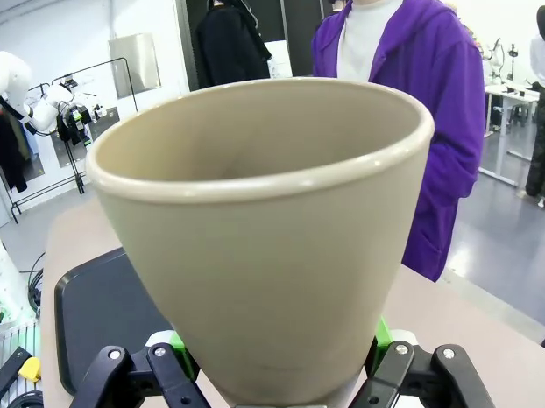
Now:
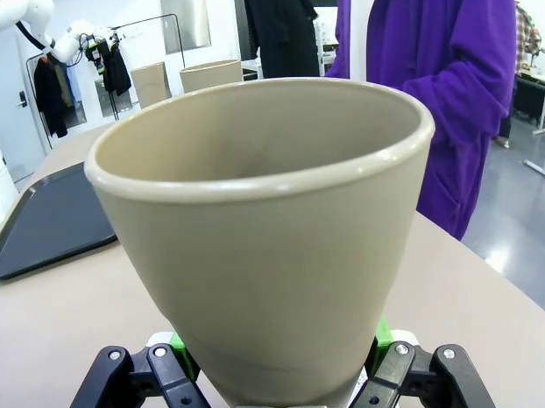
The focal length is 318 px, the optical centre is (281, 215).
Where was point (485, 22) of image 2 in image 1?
[463, 111]
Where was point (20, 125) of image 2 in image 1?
out of view
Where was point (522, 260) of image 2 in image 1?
[486, 264]
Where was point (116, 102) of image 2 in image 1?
[72, 150]
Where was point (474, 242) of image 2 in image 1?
hidden
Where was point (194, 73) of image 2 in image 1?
hidden
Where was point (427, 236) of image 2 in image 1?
[437, 302]
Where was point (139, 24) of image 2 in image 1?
[91, 69]
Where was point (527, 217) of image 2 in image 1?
[484, 222]
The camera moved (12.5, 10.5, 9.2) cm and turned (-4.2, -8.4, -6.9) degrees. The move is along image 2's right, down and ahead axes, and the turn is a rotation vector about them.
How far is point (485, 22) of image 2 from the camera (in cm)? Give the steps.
In image 1: (463, 111)
Lens distortion: too large to triangulate
Depth: about 33.6 cm
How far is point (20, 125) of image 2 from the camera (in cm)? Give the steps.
In image 1: out of view, so can't triangulate
Depth: about 289.2 cm
